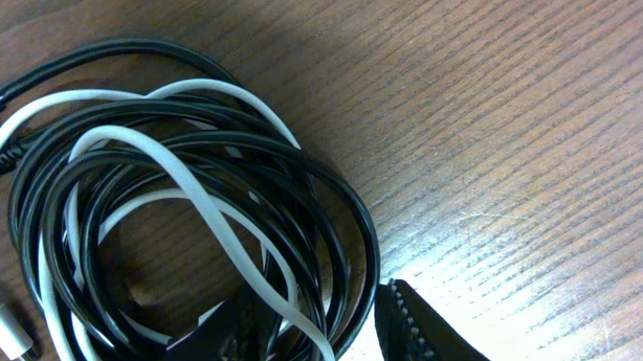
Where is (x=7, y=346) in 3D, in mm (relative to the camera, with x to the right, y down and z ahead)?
(-103, 55, 113)

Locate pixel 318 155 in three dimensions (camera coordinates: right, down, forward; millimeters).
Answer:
(-1, -8, 112)

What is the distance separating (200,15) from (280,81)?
32mm

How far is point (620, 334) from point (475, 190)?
76 mm

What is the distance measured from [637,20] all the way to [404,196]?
9.5cm

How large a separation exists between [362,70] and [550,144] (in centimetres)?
6.8

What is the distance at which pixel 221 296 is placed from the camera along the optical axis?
116 mm

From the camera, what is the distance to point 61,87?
10.8 cm

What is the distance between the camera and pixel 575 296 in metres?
0.118

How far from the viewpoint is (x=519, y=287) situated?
11.7cm

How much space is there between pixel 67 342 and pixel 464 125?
5.47 inches

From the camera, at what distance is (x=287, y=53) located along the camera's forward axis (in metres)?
0.108

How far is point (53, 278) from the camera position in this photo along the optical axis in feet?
0.314

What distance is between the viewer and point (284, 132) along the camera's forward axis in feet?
0.345

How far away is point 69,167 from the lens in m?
0.092

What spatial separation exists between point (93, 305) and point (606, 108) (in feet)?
0.569

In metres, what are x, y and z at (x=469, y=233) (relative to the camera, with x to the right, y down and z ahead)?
(0.051, 0.018, 0.115)

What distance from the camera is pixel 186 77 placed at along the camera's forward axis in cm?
10.9
